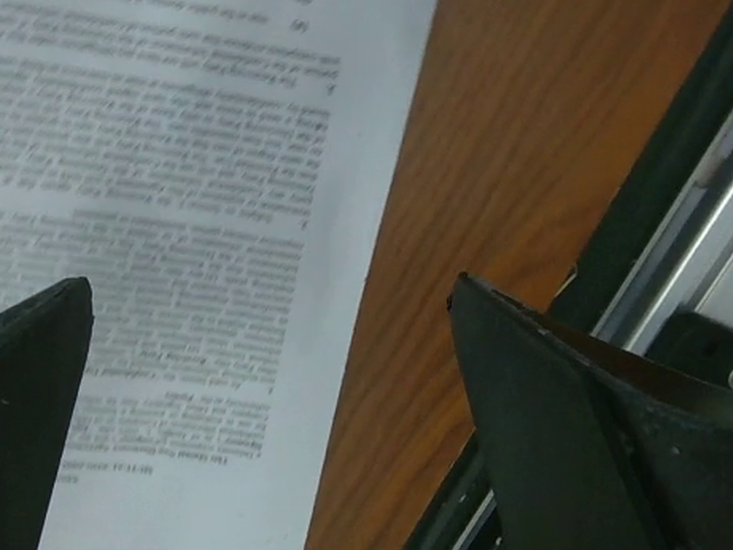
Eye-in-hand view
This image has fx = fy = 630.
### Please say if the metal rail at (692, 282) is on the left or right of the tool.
Right.

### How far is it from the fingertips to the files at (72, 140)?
9.8 centimeters.

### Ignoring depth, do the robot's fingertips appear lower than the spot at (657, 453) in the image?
No.

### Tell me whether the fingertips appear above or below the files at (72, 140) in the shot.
Below.

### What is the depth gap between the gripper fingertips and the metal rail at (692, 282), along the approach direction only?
5.9 centimeters.

